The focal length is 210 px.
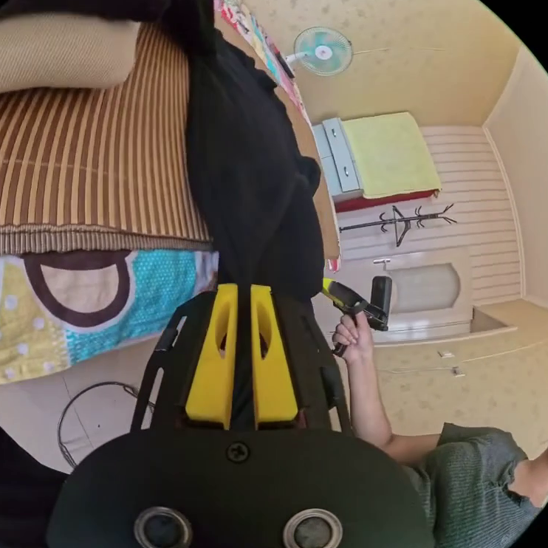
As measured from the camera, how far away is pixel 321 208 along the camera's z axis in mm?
965

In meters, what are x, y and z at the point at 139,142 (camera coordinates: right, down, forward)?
(-0.117, -0.124, 0.144)

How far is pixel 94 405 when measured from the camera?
1.525ft

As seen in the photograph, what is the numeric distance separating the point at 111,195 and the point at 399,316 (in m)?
2.949

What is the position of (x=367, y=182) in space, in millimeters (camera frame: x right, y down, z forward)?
(1029, -988, 2062)

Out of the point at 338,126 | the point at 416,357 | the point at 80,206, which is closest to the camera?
the point at 80,206

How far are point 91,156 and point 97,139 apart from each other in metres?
0.019

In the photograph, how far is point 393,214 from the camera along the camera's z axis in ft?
7.294

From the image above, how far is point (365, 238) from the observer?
2492mm

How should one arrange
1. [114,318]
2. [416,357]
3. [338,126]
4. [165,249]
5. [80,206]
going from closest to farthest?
[80,206], [114,318], [165,249], [416,357], [338,126]

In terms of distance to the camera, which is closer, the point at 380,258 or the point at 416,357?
the point at 416,357

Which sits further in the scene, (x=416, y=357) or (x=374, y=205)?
(x=374, y=205)

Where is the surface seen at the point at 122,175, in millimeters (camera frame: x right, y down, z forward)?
(-115, -81, 126)

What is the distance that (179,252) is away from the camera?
0.585ft

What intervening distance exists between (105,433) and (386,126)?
3362mm

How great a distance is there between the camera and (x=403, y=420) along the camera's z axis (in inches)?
29.14

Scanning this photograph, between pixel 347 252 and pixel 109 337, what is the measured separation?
2714 millimetres

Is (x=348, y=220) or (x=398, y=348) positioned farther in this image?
(x=348, y=220)

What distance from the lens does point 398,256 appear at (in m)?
2.352

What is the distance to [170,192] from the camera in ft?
0.575

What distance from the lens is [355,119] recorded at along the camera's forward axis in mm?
2031

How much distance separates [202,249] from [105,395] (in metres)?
0.778

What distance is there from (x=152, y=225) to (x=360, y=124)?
9.118 ft
